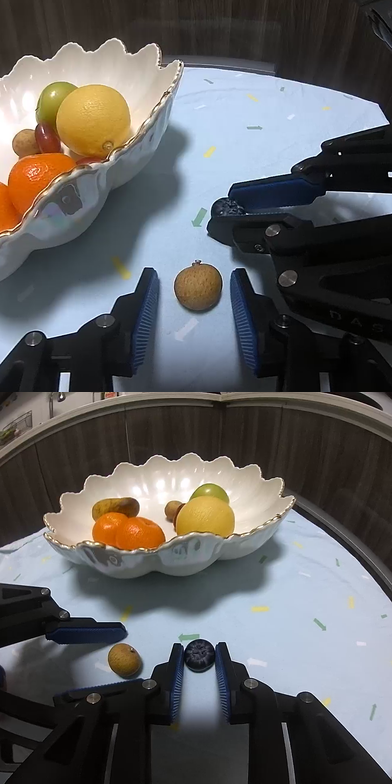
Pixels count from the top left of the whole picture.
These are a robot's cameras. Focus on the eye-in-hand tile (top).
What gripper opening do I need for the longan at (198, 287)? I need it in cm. 2.4
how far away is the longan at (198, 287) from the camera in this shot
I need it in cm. 10.8
